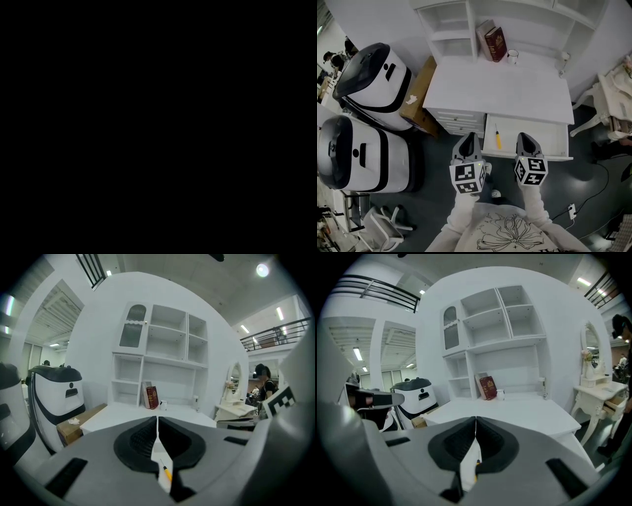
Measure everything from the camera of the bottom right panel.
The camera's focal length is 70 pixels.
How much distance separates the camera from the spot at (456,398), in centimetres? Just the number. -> 88.1
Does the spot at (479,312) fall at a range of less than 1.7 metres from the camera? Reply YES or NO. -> YES
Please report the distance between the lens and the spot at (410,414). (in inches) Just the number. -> 26.7
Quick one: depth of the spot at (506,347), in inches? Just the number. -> 28.5
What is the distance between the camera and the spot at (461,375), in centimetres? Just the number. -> 100.6
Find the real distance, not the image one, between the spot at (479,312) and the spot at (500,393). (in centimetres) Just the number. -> 102.1
